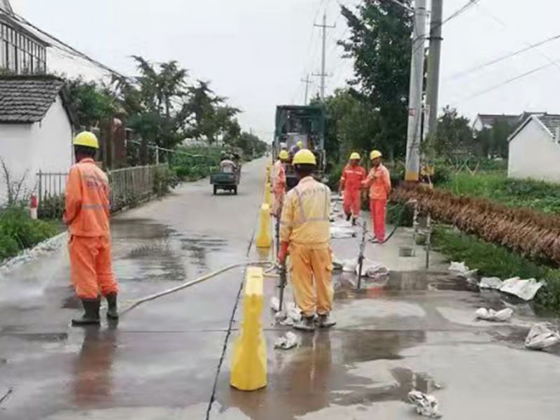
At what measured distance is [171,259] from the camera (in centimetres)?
1209

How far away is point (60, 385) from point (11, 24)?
27480mm

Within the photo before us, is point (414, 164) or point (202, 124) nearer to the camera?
point (414, 164)

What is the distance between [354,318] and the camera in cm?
798

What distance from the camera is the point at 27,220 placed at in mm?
13125

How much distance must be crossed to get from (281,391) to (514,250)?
494cm

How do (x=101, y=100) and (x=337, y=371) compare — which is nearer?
(x=337, y=371)

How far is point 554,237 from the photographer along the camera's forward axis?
838 cm

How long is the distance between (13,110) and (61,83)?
204 centimetres

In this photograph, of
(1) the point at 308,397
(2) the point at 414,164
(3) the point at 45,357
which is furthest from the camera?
(2) the point at 414,164

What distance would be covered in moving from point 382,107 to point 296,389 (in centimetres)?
2007

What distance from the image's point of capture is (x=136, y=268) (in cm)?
1112

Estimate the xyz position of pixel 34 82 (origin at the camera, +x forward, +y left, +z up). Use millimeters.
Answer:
(18859, 6276, 3250)

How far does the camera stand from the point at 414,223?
1397 centimetres

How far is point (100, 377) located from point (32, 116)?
12891 millimetres

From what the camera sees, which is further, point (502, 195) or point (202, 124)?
point (202, 124)

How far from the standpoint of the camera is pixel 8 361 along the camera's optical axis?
6.26 metres

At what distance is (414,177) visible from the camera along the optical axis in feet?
59.6

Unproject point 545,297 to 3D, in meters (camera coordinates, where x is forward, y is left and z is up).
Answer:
(8.82, -3.18, -1.05)

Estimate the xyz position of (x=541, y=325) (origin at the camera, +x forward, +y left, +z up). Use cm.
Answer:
(726, -258, -113)

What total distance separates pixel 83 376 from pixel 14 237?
6.97 meters

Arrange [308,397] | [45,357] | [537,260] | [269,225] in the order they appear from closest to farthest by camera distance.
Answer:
1. [308,397]
2. [45,357]
3. [537,260]
4. [269,225]

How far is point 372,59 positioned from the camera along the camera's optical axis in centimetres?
2402
